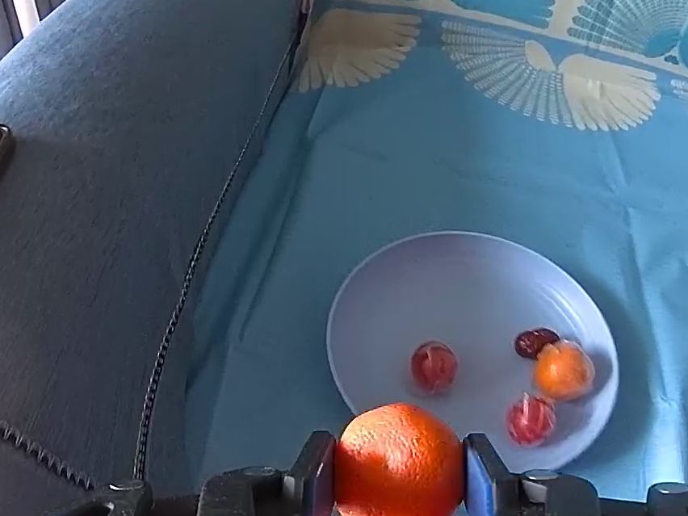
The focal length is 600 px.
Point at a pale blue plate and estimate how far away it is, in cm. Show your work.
Location: (467, 291)
Edges: (338, 292), (615, 394)
Span in pixels = sqrt((615 - 338)^2 + (394 - 292)^2) = 295 px
Actual span: about 19.7 cm
Distance = focal length * actual span / span in pixels = 600 * 19.7 / 295 = 40.1 cm
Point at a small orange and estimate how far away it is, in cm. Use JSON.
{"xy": [400, 463], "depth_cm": 13.5}
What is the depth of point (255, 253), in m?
0.432
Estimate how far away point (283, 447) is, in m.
0.340
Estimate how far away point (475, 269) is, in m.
0.443
